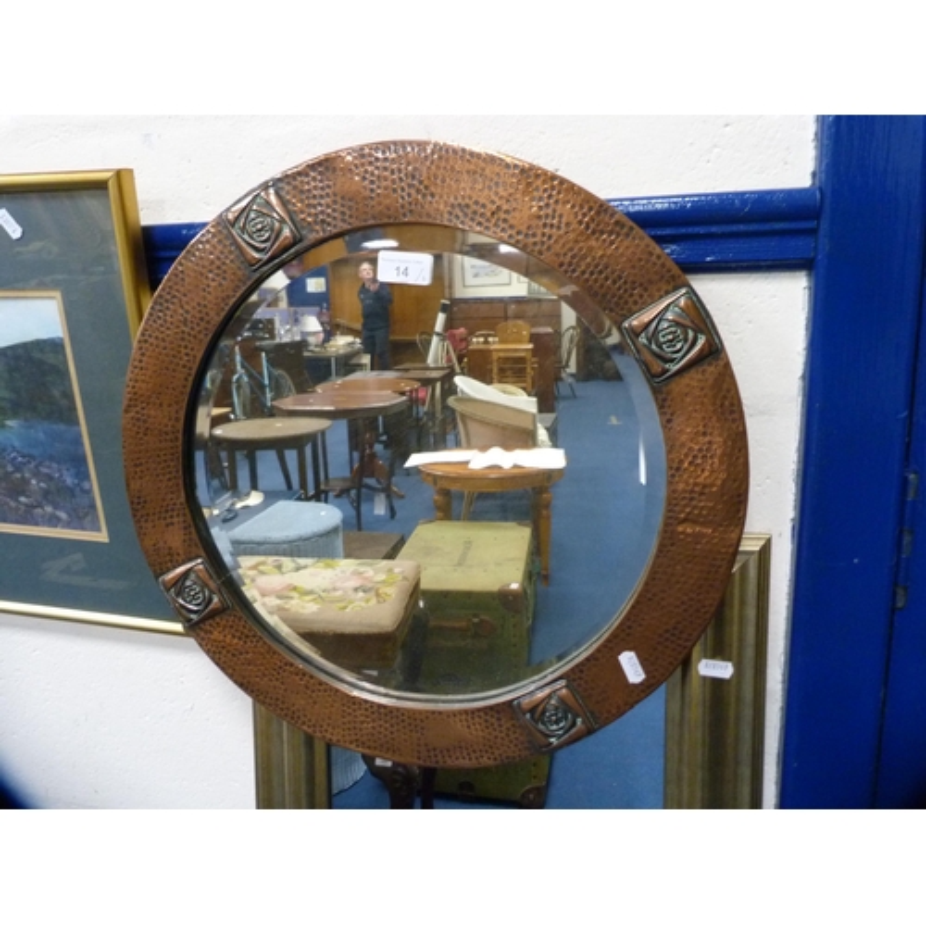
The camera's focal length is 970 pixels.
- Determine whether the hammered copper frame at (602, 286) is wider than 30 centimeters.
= yes
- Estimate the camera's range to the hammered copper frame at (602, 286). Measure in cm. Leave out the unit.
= 78.4
